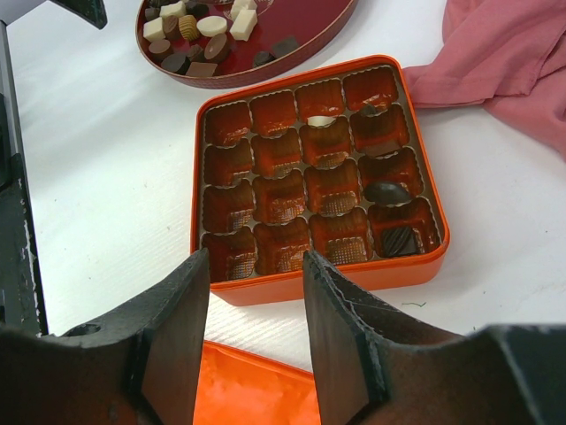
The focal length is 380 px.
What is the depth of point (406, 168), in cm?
29.7
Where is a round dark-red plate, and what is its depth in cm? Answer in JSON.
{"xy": [309, 19], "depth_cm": 43.9}
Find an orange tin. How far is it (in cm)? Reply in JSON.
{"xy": [285, 172], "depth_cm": 34.5}
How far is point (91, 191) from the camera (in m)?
0.438
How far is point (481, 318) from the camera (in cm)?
26.8
